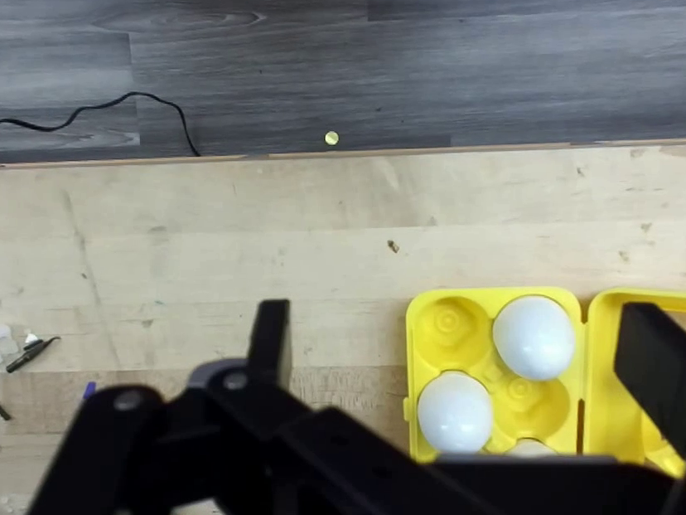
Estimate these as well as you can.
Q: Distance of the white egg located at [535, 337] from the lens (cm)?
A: 33.8 cm
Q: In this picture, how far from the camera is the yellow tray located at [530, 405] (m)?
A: 0.381 m
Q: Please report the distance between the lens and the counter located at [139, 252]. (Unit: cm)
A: 39.3 cm
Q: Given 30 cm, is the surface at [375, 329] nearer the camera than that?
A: nope
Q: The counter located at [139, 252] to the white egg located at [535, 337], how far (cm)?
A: 24.9 cm
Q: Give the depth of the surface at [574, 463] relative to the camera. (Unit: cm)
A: 9.7 cm
